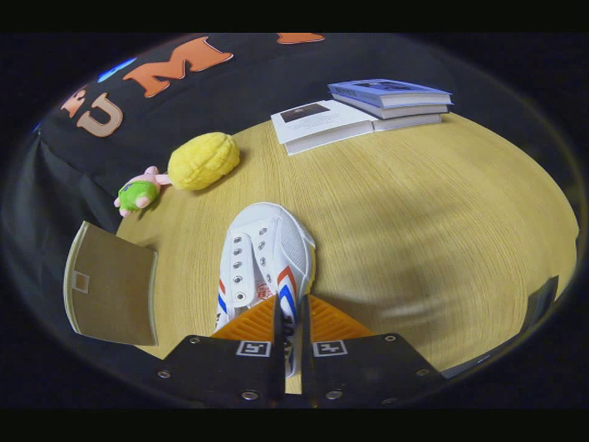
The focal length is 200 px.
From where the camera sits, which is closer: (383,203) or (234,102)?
(383,203)

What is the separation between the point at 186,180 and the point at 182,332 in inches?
11.05

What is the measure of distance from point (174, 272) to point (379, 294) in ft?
0.994

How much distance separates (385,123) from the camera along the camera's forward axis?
280mm

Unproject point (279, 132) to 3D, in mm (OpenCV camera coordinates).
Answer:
(-27, -187, 339)

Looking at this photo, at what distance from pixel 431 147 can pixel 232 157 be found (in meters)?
0.335

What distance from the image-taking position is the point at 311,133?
299 millimetres

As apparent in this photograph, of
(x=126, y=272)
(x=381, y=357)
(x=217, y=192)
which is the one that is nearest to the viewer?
(x=381, y=357)

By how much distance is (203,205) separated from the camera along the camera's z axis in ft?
1.143

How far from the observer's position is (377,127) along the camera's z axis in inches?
11.44

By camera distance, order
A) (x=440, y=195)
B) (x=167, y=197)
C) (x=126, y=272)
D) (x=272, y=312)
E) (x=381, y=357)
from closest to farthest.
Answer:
(x=381, y=357) → (x=272, y=312) → (x=440, y=195) → (x=126, y=272) → (x=167, y=197)

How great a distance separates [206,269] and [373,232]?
222 millimetres

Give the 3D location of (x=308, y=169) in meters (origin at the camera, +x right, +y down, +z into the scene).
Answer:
(0.021, -0.089, 0.292)

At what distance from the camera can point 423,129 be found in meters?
0.265

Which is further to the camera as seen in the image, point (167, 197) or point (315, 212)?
point (167, 197)

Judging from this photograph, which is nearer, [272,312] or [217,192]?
[272,312]

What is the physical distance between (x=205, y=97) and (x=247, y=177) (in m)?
0.430

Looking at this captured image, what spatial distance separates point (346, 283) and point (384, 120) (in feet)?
0.982

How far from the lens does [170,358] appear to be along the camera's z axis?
5.2 centimetres

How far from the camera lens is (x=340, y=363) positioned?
58 mm

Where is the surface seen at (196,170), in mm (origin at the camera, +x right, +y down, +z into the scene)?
(-167, -99, 304)

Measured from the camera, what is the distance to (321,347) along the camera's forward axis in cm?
7.0

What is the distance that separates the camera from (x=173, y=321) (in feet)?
0.722
